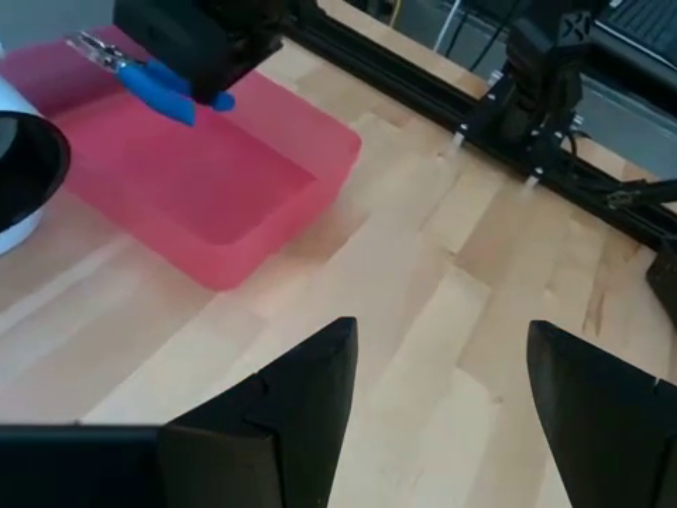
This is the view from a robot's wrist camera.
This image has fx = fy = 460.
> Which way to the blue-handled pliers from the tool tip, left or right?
left
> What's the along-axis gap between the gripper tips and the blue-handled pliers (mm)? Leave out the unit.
240
